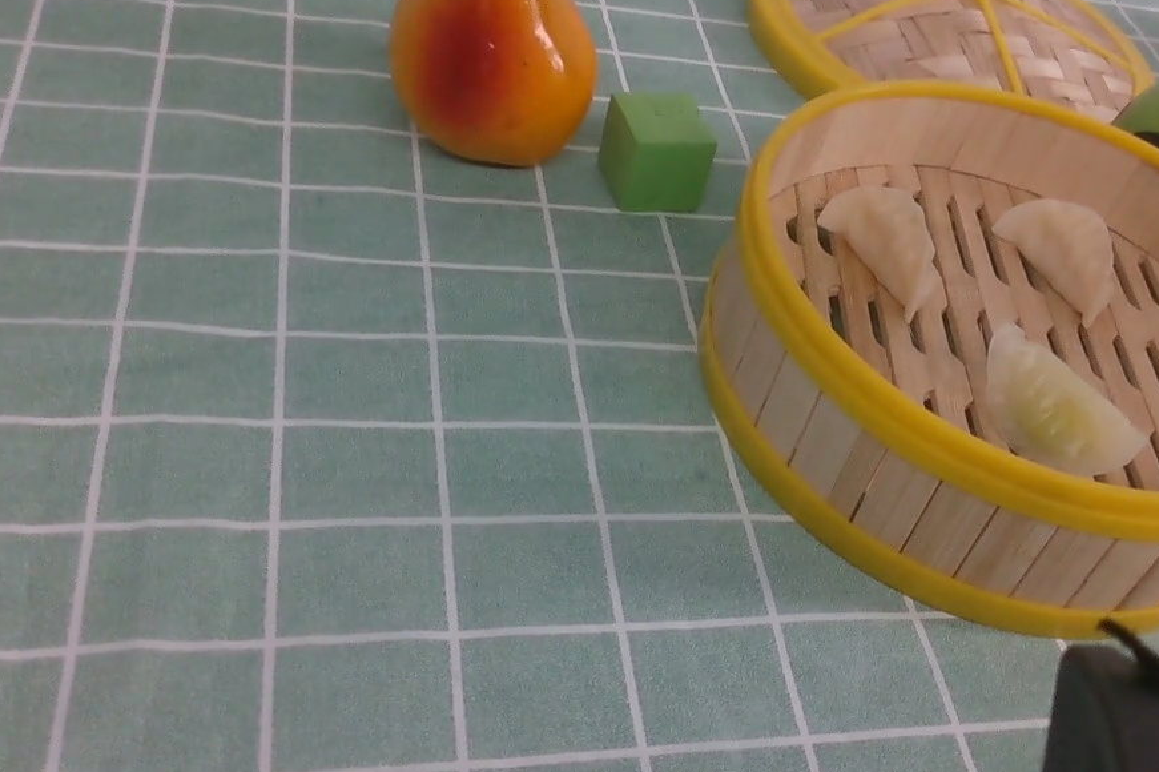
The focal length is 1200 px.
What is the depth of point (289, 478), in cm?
36.2
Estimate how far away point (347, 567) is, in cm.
34.6
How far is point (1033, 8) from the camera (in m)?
0.636
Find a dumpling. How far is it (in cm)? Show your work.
Location: (1063, 425)
Edge pixels: (986, 364), (1115, 469)
Apparent size = √((1115 − 986)² + (469 − 364)²) = 166 px
Real size ≈ 5.5 cm
Depth = focal length × real size / apparent size = 1200 × 5.5 / 166 = 39.8 cm
